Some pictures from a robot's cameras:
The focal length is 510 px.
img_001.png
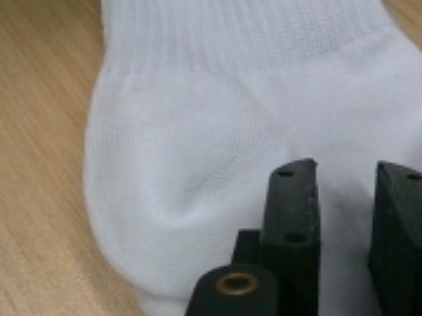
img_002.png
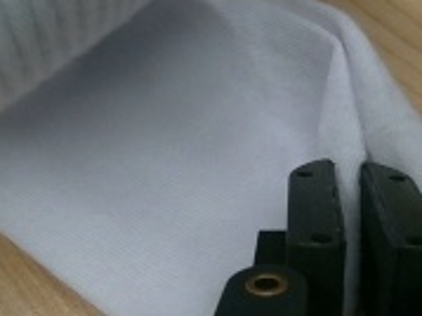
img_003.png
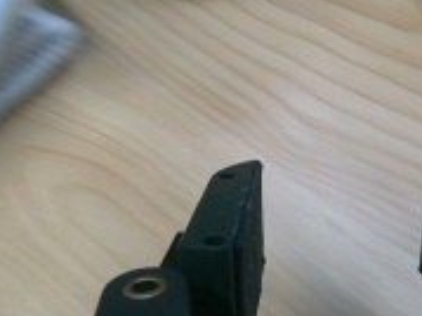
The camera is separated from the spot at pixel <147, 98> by 0.179 meters.
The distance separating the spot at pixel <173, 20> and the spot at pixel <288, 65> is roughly 0.049 meters.
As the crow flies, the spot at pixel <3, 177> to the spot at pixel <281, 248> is 0.089 meters.
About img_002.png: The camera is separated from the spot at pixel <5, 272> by 0.127 meters.
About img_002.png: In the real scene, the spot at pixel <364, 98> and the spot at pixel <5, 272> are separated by 0.092 meters, point to point.
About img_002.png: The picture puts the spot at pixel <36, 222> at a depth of 0.114 meters.
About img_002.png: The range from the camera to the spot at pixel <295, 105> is 0.119 meters.
